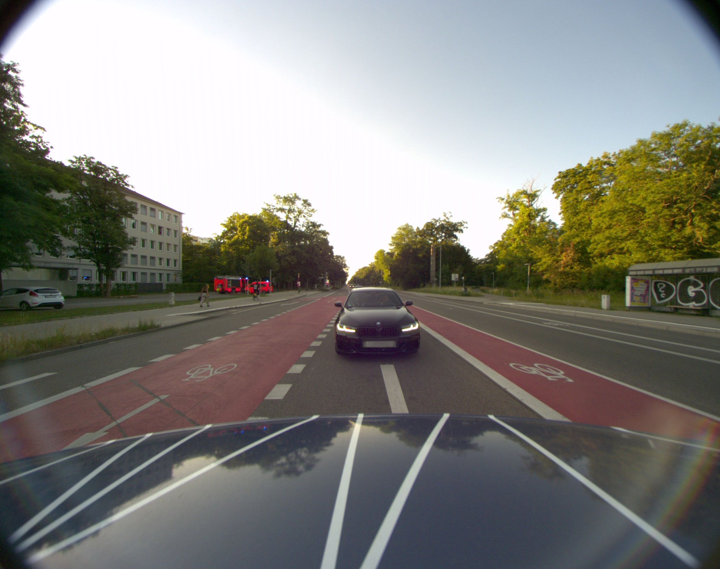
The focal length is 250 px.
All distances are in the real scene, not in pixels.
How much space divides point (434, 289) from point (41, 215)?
153 ft

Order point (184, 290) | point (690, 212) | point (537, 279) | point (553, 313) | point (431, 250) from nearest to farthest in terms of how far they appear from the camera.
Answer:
point (553, 313), point (690, 212), point (537, 279), point (184, 290), point (431, 250)

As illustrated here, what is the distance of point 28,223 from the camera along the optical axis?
1329 centimetres

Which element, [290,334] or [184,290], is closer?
[290,334]

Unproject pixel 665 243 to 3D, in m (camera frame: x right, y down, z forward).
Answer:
(29.09, -3.90, 23.99)

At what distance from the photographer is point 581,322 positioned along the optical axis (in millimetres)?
12042

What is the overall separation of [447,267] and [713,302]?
47058mm

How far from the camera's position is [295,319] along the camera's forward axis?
12437mm

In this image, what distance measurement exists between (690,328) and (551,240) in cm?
2716

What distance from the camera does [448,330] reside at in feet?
30.1

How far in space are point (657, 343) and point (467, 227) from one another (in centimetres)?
7096

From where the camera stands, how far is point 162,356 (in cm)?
630

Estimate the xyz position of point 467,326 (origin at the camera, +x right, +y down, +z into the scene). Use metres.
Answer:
(4.26, 1.68, 10.00)

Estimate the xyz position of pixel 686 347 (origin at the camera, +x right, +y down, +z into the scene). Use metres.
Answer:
(9.49, 1.83, 7.30)

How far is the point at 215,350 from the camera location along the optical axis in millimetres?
6764

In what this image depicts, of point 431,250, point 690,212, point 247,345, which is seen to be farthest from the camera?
point 431,250

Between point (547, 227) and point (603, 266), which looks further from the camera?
point (547, 227)

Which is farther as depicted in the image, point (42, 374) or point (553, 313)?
point (553, 313)

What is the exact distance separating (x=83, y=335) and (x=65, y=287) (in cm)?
3410

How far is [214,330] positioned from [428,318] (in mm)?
9426

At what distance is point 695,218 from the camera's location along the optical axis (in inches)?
810

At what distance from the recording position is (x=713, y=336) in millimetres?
8419

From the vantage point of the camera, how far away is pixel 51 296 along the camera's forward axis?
15.8 meters
